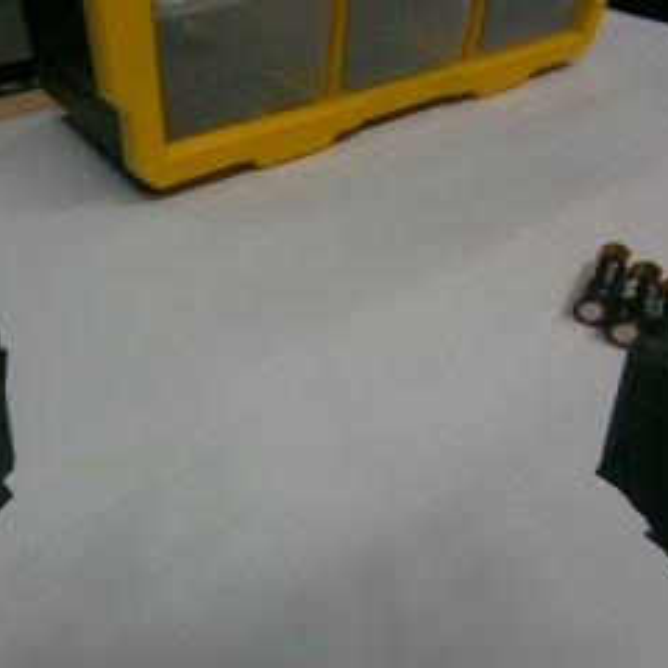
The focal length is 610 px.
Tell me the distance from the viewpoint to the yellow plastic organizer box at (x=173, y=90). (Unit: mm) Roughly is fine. about 307 millimeters
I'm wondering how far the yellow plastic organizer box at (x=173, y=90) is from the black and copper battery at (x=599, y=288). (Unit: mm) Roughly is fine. about 221 millimeters
